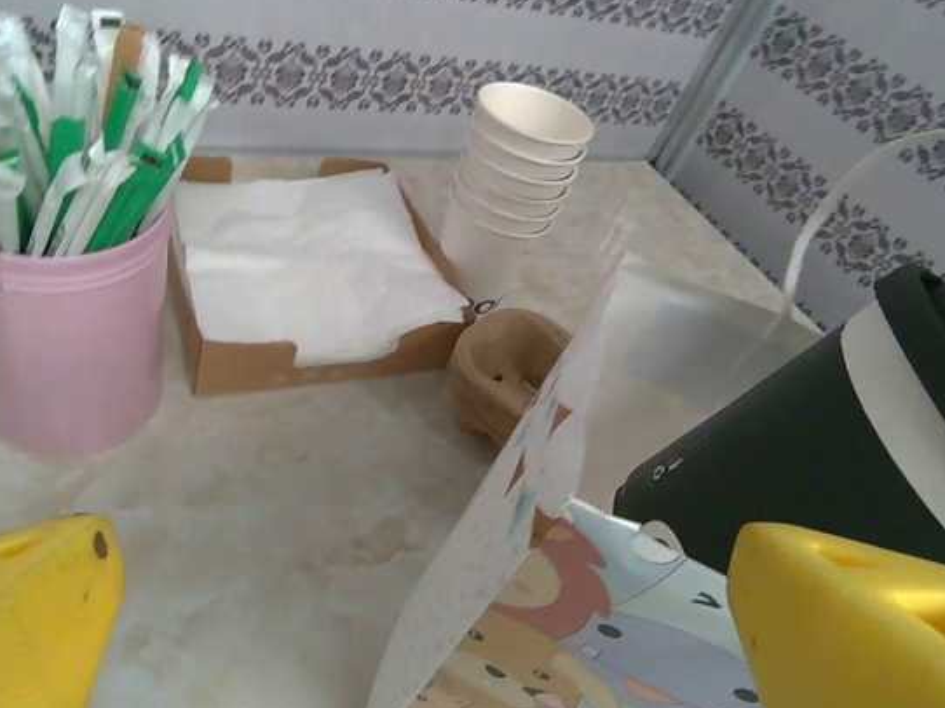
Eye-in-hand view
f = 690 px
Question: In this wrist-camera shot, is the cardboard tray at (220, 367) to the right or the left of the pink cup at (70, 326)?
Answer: Right

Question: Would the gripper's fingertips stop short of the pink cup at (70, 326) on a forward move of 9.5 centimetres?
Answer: Yes

